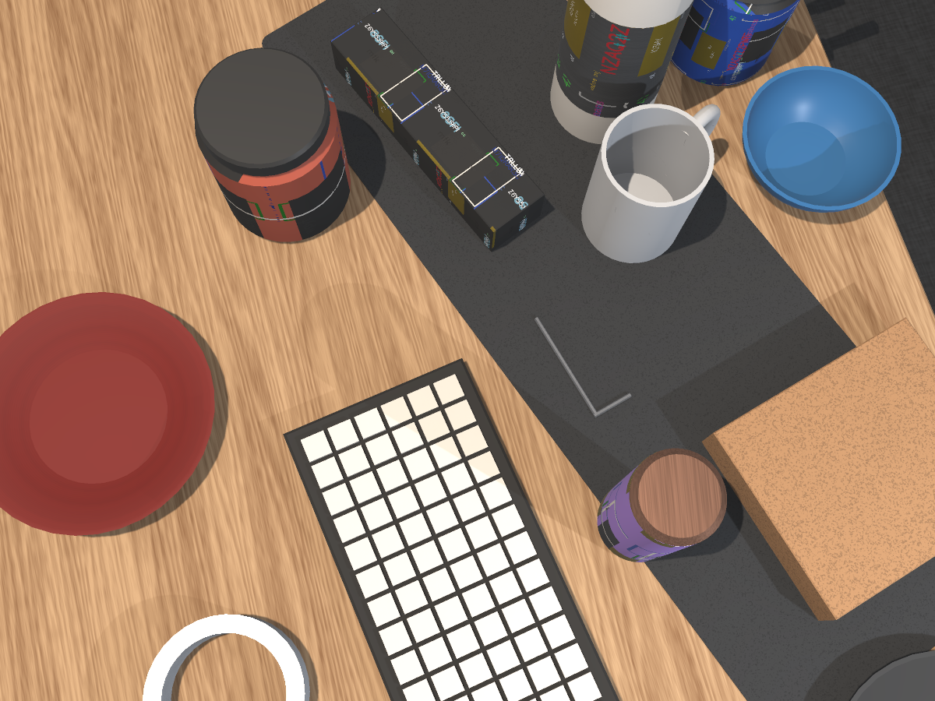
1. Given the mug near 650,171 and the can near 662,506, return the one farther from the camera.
the mug
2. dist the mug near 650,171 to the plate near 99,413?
16.4 in
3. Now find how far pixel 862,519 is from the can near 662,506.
7.0 in
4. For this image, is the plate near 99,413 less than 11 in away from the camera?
no
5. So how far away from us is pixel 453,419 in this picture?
26.9 in
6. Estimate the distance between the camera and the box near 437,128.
28.1 in
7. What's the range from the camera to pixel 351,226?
29.0 in
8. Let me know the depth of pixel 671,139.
26.9 in
